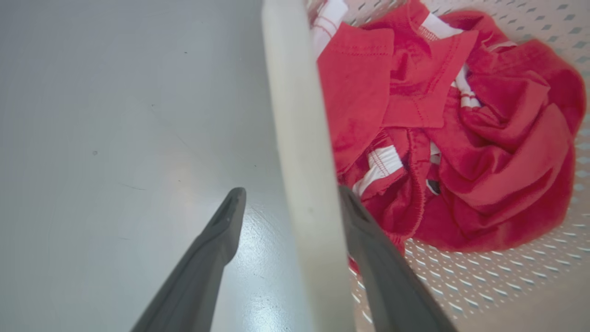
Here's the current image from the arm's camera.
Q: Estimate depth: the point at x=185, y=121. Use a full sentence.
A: From where the picture was taken, the point at x=185, y=121 is about 18.8 cm away.
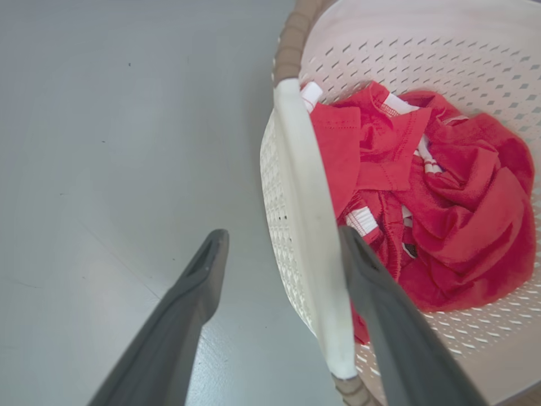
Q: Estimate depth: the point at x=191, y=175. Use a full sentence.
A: From where the picture was taken, the point at x=191, y=175 is about 23.3 cm away.
